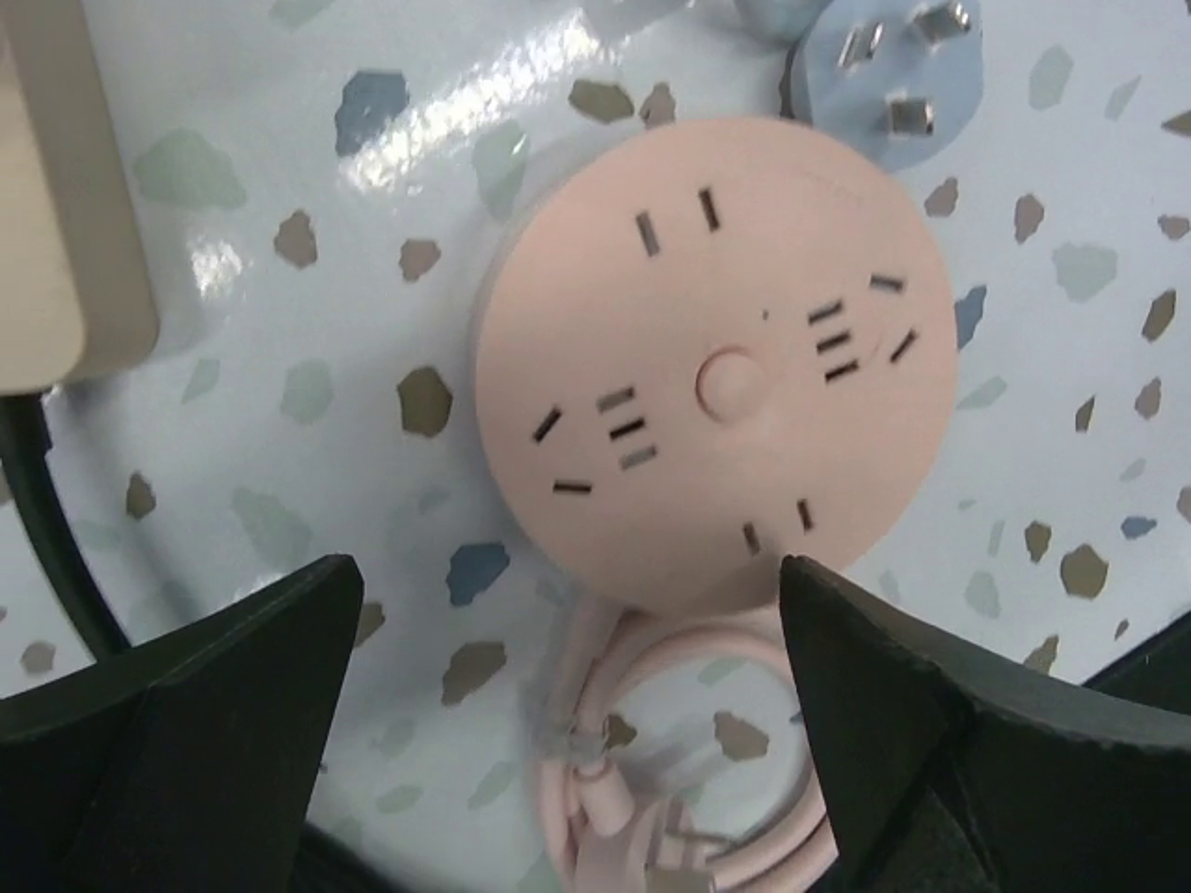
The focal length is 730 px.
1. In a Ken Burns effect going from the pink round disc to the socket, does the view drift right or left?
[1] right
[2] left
2
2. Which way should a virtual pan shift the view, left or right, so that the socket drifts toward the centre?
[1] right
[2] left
2
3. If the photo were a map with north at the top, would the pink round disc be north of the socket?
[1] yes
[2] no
2
